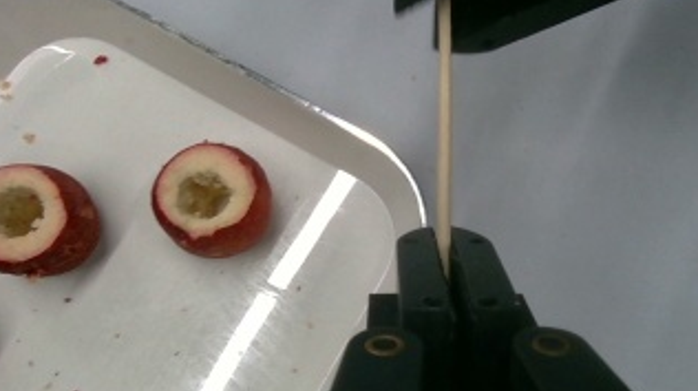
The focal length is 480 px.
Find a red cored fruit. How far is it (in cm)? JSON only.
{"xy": [210, 195], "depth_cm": 12.9}
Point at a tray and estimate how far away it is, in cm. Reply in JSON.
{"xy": [155, 339], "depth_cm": 13.5}
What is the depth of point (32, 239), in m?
0.120
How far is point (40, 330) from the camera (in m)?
0.134
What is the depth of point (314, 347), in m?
0.137
